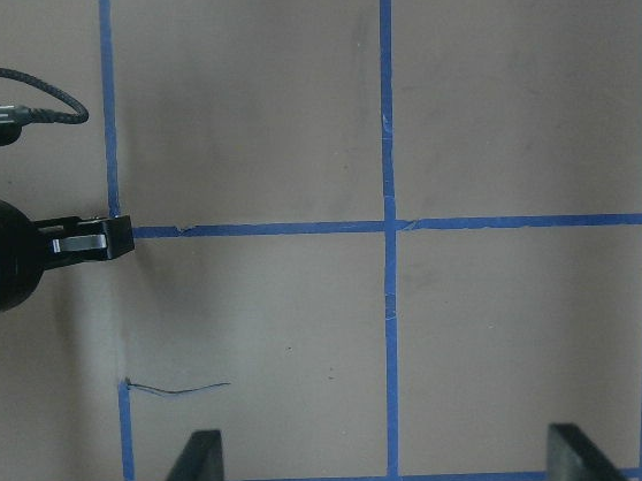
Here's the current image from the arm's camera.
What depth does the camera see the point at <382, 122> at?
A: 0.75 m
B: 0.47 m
B
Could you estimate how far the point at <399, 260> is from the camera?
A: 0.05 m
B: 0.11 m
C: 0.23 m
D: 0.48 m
D
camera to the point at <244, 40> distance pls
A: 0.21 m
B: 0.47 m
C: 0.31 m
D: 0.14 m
B
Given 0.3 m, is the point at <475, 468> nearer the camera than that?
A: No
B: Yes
A
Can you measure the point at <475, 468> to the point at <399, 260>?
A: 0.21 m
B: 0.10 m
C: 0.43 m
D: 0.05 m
A
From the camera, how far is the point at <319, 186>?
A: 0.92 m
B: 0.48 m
B
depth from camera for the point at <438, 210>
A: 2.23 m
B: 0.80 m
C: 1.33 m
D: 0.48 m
D
